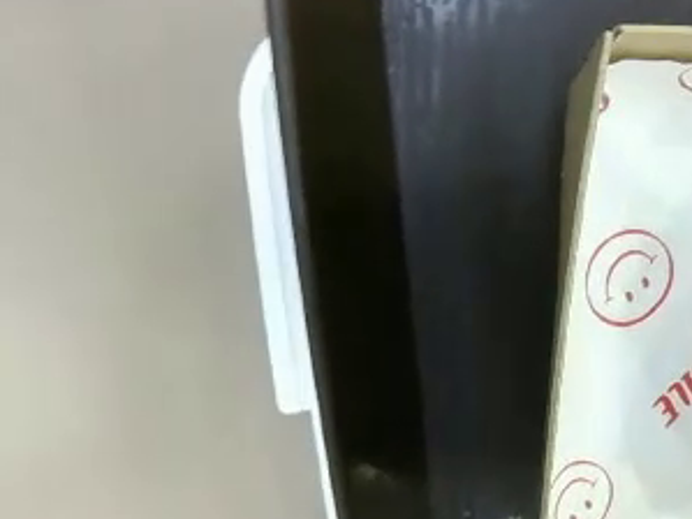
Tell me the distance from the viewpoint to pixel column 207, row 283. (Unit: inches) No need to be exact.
16 in.
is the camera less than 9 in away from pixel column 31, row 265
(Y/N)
N.
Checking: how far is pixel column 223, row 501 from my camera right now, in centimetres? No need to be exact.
43 cm.
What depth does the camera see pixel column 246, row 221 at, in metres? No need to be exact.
0.40 m.
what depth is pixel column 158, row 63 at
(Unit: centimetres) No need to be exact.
38 cm.
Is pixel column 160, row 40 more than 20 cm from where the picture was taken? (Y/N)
Y.
